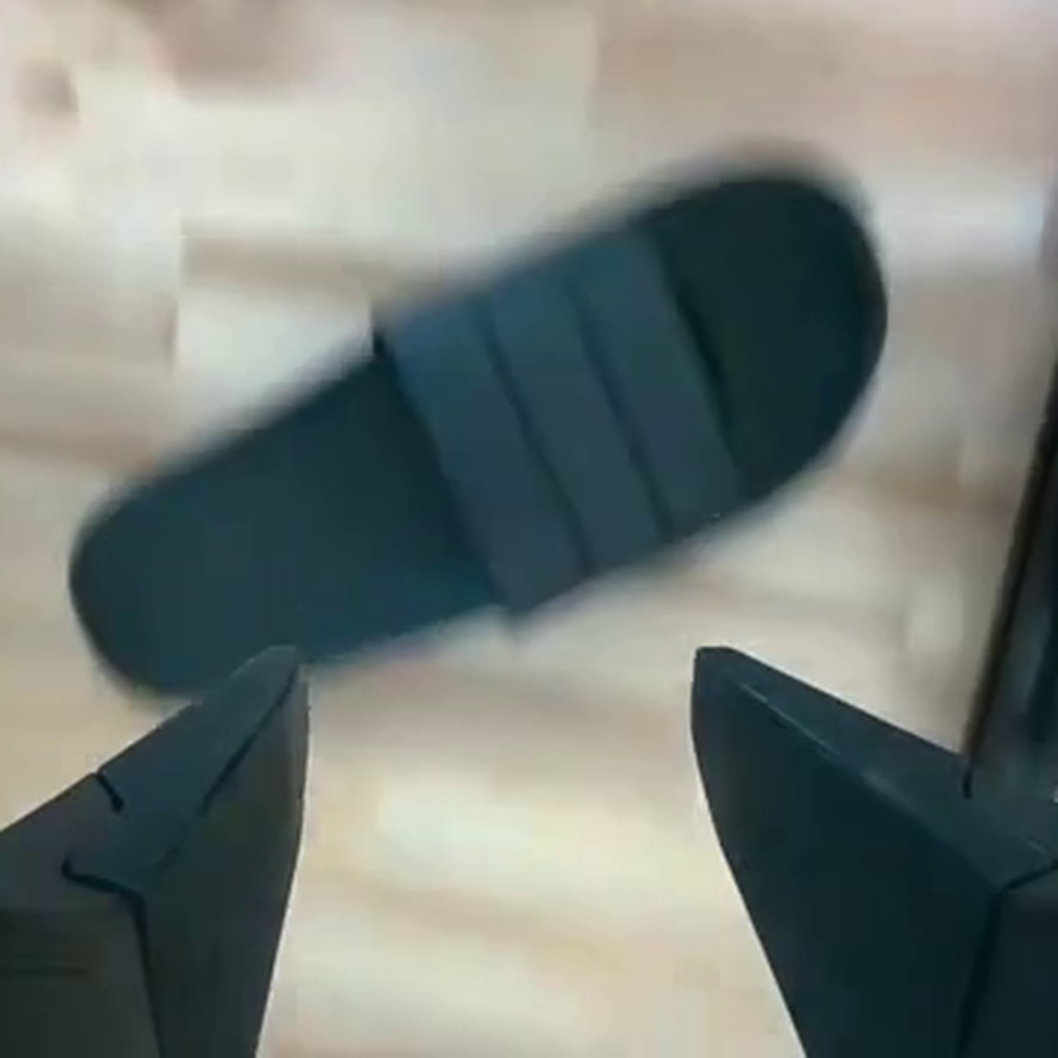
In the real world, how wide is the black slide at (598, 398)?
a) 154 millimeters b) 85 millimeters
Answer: b
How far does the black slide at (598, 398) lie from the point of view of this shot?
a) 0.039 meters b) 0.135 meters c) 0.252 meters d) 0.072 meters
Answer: c
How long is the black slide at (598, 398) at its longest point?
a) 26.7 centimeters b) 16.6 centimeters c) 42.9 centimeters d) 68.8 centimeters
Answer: a
